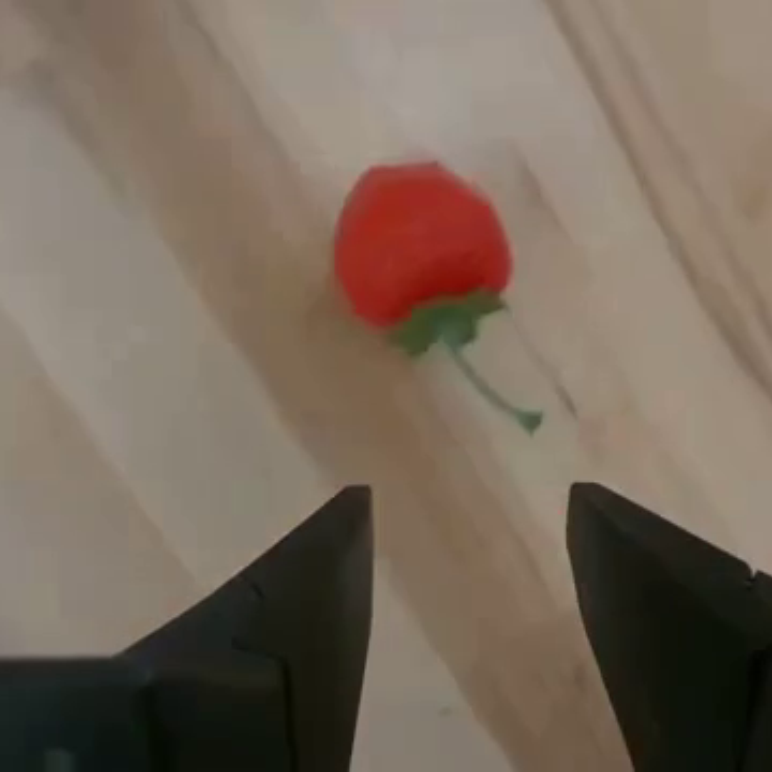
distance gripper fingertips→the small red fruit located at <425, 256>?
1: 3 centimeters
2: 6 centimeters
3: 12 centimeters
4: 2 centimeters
2
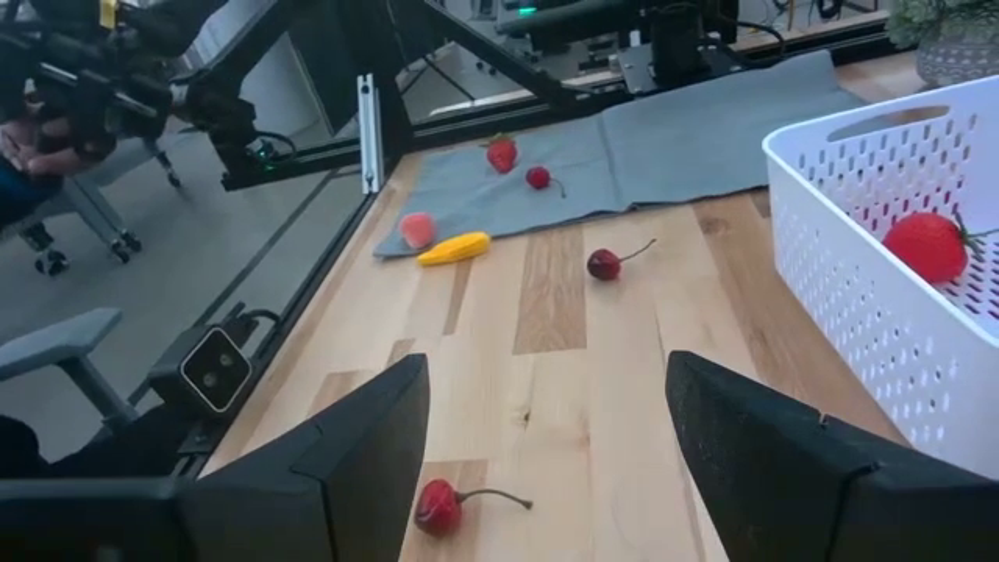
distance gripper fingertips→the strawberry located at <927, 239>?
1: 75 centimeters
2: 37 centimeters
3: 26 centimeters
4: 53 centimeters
3
